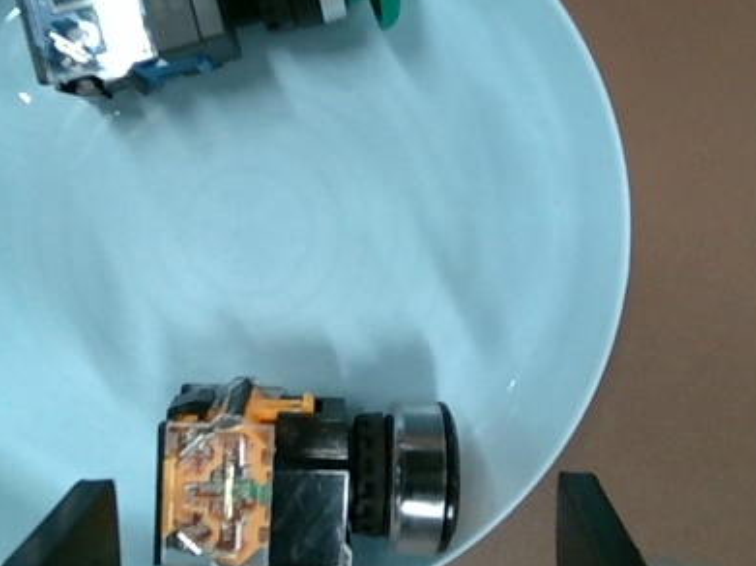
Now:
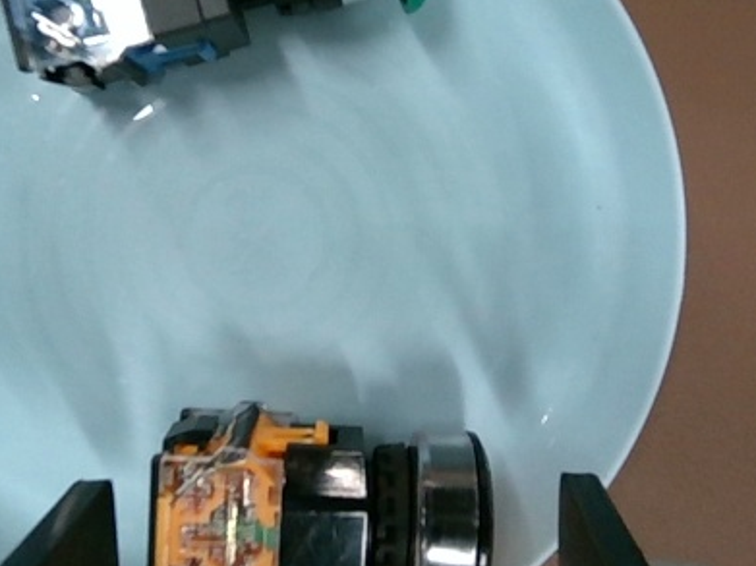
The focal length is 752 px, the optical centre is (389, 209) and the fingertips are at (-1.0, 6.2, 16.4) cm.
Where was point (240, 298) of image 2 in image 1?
[235, 285]
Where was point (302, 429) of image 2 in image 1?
[291, 400]
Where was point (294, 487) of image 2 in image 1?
[284, 450]
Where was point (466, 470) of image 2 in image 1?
[437, 435]
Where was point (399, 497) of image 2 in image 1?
[376, 458]
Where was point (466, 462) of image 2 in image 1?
[437, 428]
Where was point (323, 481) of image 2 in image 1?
[309, 445]
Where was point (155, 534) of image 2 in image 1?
[162, 491]
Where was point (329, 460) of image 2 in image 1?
[315, 427]
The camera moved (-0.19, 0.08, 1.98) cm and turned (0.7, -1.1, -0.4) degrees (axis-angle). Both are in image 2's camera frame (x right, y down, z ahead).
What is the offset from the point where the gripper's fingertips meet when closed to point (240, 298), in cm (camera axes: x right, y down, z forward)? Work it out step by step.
In image 1: (235, 285)
Lens distortion: small
Without the rotation = (235, 285) rotated by (-0.7, 1.1, 0.4) degrees = (249, 293)
Shift in x = 249 - 240 = 9 px, too small to triangulate
Depth by eye ≈ 17.0 cm
Right of the camera = (x - centre x) × depth / focal length = (240 - 389) × 17.0 / 752 = -3.4 cm
Down from the camera = (y - centre y) × depth / focal length = (298 - 209) × 17.0 / 752 = 2.0 cm
Offset = (right, down, depth) - fingertips = (-3.4, 2.0, 17.0) - (-1.0, 6.2, 16.4) = (-2.4, -4.2, 0.6) cm
Would closing now pinch that exact spot? no
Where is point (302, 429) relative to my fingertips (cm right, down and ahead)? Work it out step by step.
In image 1: (291, 400)
Lens distortion: small, but the parallax is too slight for a reliable depth
Depth by eye ≈ 16.2 cm
Right of the camera = (x - centre x) × depth / focal length = (302 - 389) × 16.2 / 752 = -1.9 cm
Down from the camera = (y - centre y) × depth / focal length = (429 - 209) × 16.2 / 752 = 4.7 cm
Offset = (right, down, depth) - fingertips = (-1.9, 4.7, 16.2) - (-1.0, 6.2, 16.4) = (-0.9, -1.5, -0.2) cm
Would closing now pinch that exact spot? maybe
